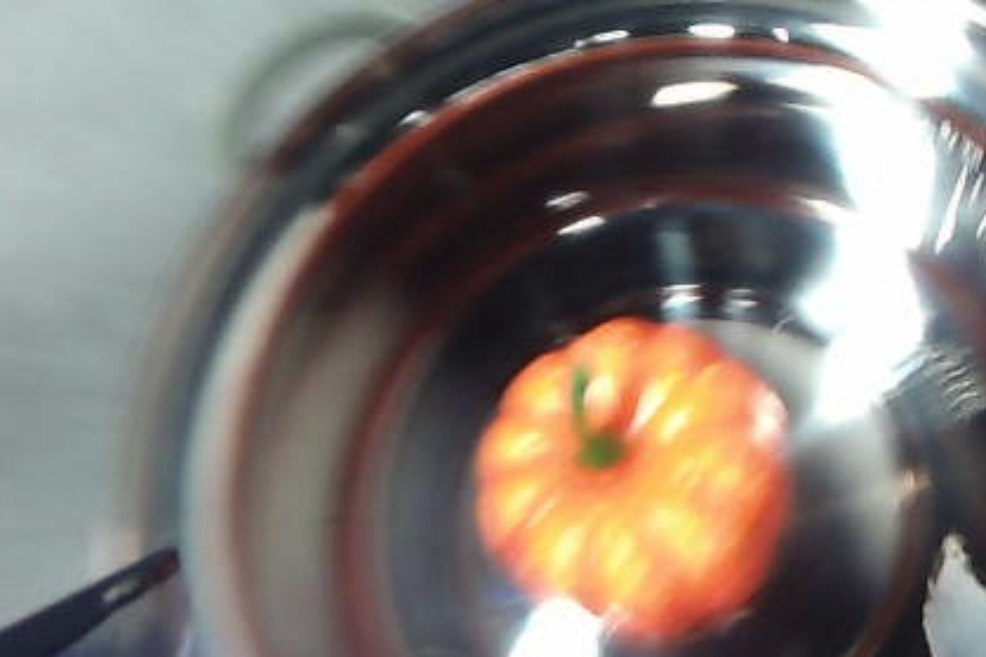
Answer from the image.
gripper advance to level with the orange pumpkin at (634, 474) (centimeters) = 10.8
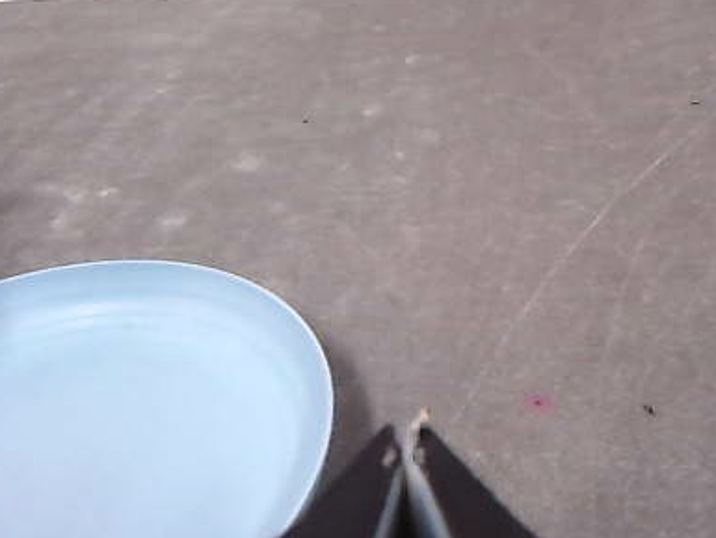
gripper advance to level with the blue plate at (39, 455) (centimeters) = 13.4
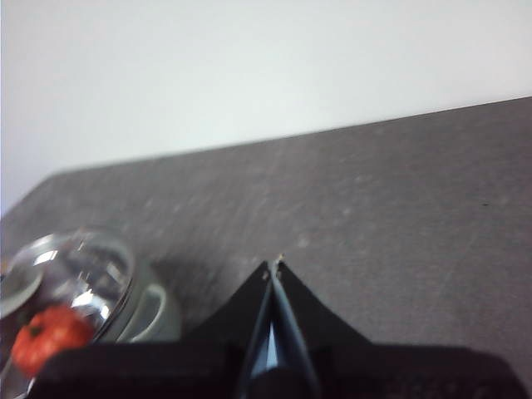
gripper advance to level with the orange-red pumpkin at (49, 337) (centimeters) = 19.8
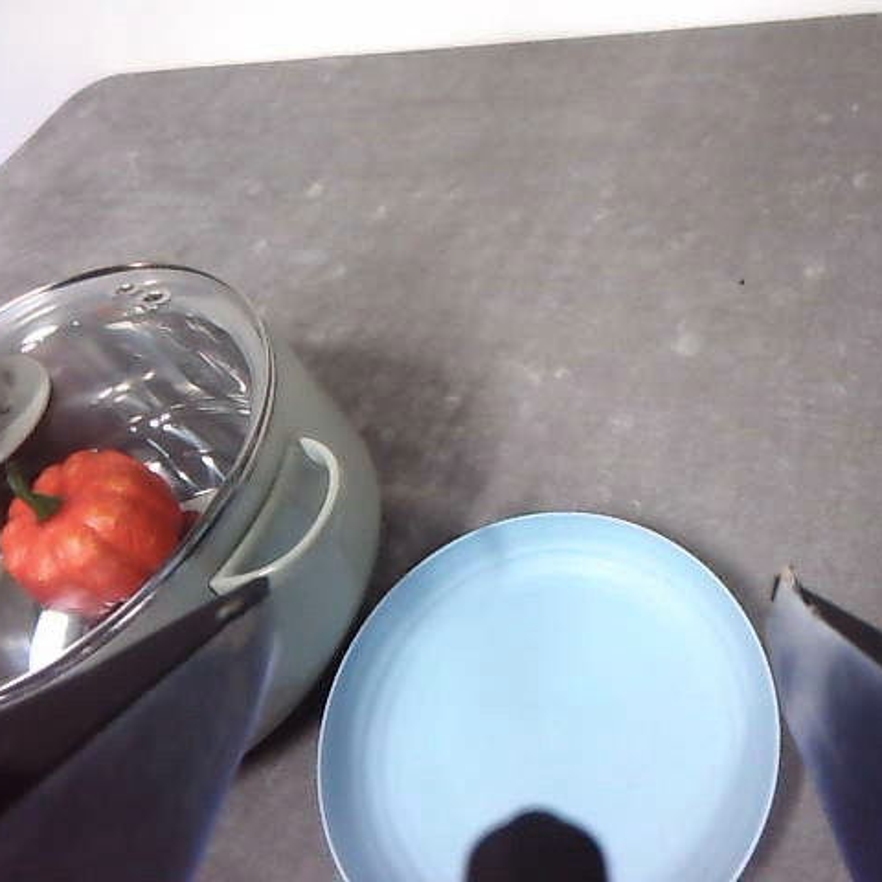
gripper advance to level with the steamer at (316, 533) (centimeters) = 16.7
